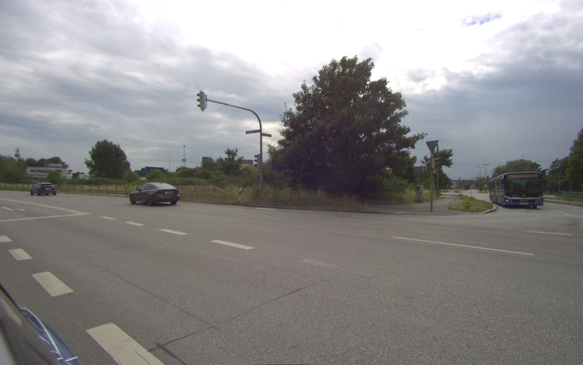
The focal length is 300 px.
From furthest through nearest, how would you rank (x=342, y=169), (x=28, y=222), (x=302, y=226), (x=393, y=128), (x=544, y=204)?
(x=544, y=204)
(x=342, y=169)
(x=393, y=128)
(x=28, y=222)
(x=302, y=226)

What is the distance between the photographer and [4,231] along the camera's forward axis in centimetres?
987

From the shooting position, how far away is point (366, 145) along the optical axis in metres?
19.7

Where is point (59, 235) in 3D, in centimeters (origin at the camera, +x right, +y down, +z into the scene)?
(-668, 155, 890)

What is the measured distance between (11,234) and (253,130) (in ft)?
42.4

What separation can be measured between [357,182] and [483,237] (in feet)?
46.7

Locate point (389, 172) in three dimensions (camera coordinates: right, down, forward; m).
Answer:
(8.60, -0.76, 25.40)

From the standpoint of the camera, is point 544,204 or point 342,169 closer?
point 342,169

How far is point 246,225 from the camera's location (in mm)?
10569

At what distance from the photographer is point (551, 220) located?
1332 centimetres

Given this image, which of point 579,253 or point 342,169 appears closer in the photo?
point 579,253

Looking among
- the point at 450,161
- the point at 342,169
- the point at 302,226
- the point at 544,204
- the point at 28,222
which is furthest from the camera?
the point at 450,161

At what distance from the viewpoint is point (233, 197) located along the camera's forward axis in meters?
20.6

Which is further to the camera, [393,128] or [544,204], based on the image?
[544,204]

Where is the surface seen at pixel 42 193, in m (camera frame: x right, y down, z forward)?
(-28.85, 1.44, 35.75)

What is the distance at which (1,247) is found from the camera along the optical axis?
723 centimetres

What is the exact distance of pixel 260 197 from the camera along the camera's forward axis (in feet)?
61.6

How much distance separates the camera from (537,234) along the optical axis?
8593mm

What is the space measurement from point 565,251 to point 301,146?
15704 mm

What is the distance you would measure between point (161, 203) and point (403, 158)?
16016mm

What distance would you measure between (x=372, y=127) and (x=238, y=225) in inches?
488

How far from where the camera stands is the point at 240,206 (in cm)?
1845

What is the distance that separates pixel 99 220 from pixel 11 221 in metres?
3.86
